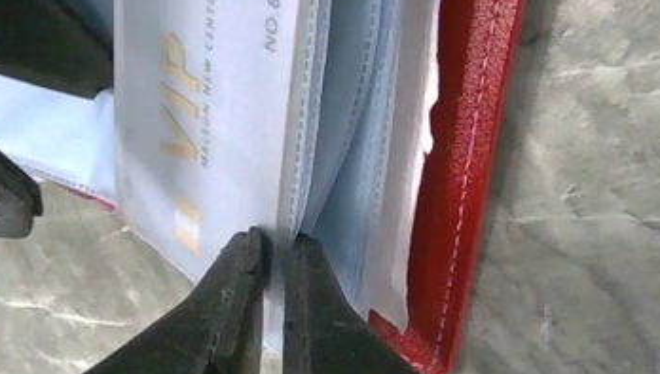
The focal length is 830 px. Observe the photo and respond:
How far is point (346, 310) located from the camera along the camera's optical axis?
10.5cm

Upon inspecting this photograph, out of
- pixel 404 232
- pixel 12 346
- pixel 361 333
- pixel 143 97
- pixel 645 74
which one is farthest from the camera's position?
pixel 12 346

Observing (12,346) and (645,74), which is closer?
(645,74)

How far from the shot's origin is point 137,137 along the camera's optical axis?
17.6cm

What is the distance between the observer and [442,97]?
5.43 inches

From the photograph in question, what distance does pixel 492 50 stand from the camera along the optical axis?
13.0 cm

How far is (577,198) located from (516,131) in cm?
1.4

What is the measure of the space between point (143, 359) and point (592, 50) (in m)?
0.081

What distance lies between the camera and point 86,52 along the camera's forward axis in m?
0.176

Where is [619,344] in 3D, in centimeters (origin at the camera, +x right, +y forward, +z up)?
(4.7, 13.7, -2.6)

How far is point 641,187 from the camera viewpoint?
0.128 m

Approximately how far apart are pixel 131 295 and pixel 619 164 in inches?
5.14

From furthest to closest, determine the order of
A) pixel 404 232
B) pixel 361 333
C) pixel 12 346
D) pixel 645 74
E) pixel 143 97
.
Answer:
pixel 12 346, pixel 143 97, pixel 404 232, pixel 645 74, pixel 361 333

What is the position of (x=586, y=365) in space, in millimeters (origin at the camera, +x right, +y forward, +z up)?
(44, 142, -30)

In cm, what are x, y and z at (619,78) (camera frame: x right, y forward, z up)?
(4.4, 12.5, 1.6)

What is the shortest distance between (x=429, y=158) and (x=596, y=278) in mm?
34

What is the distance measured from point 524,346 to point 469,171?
3.4 centimetres

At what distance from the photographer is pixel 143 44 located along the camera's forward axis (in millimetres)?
166

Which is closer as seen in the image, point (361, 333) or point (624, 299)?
point (361, 333)

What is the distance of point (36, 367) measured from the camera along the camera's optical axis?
0.251 metres

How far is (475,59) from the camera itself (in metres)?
0.132

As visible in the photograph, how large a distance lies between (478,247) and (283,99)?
0.139ft

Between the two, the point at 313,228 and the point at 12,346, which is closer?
the point at 313,228
